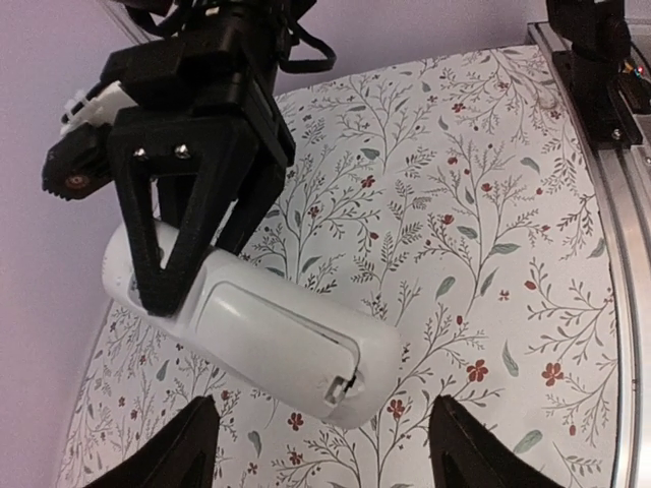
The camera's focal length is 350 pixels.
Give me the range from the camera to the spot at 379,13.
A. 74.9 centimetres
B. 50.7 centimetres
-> B
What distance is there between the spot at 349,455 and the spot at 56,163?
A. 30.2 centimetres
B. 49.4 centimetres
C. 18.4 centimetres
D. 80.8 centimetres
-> A
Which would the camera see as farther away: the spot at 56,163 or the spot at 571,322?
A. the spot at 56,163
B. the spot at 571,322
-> B
